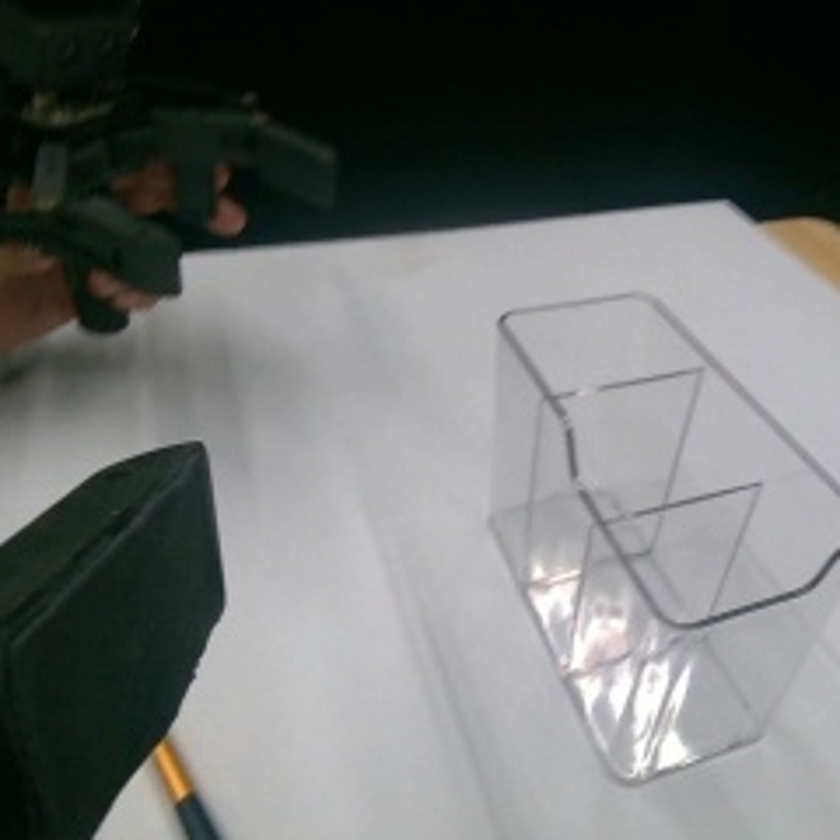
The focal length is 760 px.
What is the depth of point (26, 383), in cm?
37.5
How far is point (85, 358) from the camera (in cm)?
39.2
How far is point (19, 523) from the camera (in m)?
0.307
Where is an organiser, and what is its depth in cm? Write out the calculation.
Pixel: (673, 544)
Edges: (576, 302), (770, 714)
Size in pixels = √((770 - 576)² + (714 - 302)²) = 455 px
Physical size ≈ 15.1 cm
Distance = focal length × physical size / size in pixels = 760 × 15.1 / 455 = 25.2 cm
